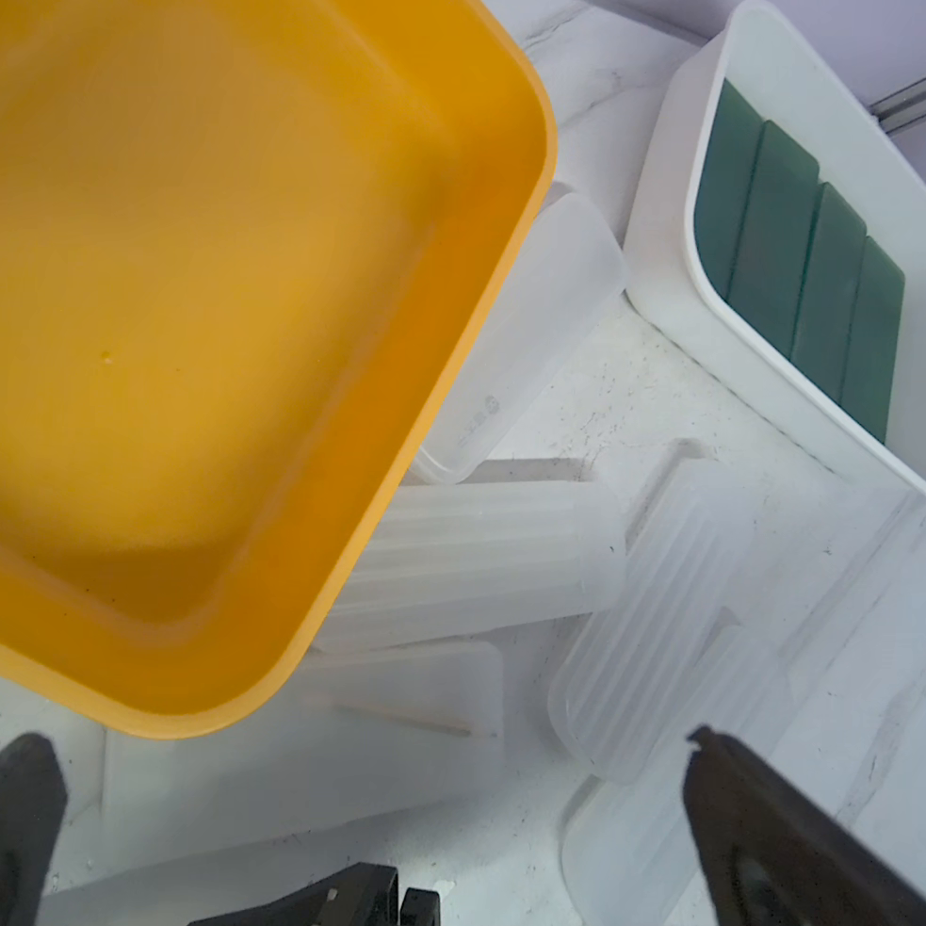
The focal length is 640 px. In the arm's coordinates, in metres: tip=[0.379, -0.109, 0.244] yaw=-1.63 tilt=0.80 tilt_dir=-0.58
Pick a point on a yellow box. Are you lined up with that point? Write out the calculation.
Yellow box: at (25, 300)
Spot straight below the gripper: (163, 627)
Error right in the image ≈ -0.068 m
Error up in the image ≈ 0.133 m
Image right, in the arm's axes = (cos(yaw), sin(yaw)) = (cos(-1.63), sin(-1.63)) = (-0.059, -0.998)
Image up, in the arm's axes = (-sin(yaw), cos(yaw)) = (0.998, -0.059)
Move = error right * image right + error up * image up = -0.068 * (-0.059, -0.998) + 0.133 * (0.998, -0.059) = (0.137, 0.060) m
Goal = tip + move = (0.379, -0.109) + (0.137, 0.060) = (0.516, -0.049) m
Distance to move = sqrt(0.137^2 + 0.060^2) = 0.150 m
Lined up (within 0.02 m)? 0.150 >= 0.02, so no
